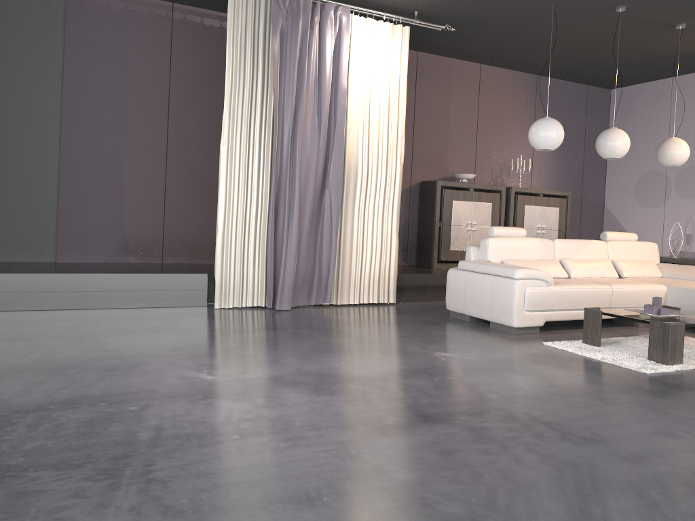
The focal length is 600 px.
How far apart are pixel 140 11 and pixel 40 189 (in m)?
2.04

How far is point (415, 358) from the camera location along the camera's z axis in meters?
3.81

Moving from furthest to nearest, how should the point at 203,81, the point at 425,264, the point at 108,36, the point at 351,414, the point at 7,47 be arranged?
the point at 425,264
the point at 203,81
the point at 108,36
the point at 7,47
the point at 351,414

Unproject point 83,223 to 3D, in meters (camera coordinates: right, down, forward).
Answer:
(-2.60, -0.07, 5.92)

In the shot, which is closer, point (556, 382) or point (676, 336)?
point (556, 382)

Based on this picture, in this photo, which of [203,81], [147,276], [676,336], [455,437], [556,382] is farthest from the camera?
[203,81]

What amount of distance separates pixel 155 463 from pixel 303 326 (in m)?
2.68

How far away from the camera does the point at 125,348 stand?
146 inches

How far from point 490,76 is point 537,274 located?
406cm

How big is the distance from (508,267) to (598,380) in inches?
59.7

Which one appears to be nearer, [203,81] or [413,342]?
[413,342]

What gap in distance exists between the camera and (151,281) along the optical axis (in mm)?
5252

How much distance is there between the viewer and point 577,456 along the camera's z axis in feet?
7.57

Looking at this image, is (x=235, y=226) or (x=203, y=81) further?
(x=203, y=81)

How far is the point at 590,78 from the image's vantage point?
8483mm

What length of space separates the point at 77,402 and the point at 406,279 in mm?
4199

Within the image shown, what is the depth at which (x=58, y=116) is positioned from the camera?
5.80 metres

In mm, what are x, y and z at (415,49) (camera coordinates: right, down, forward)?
(850, -2255, 7489)

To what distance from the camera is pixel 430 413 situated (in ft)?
8.98

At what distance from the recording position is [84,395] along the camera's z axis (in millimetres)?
2758

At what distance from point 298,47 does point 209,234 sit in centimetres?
224

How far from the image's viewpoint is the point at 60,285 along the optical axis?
16.2 feet

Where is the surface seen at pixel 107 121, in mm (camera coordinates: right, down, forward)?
(-2384, -1084, 5974)
